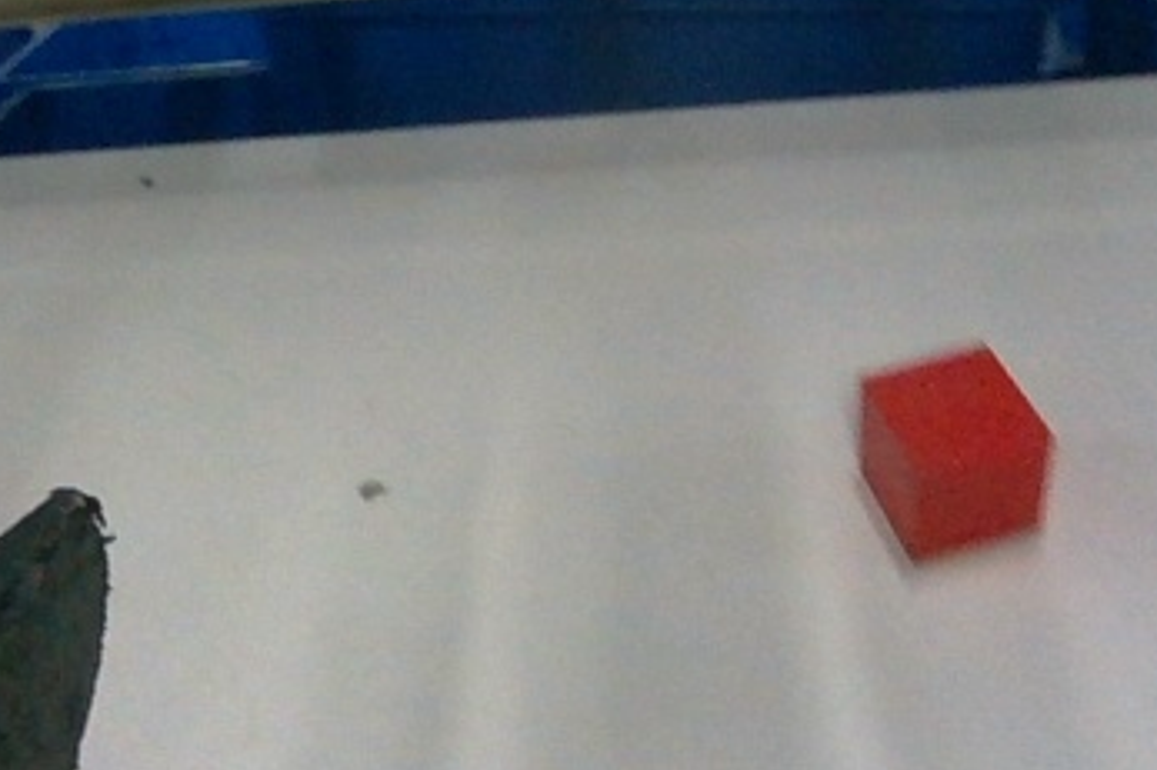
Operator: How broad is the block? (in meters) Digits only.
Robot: 0.049
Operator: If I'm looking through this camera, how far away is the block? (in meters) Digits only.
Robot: 0.319
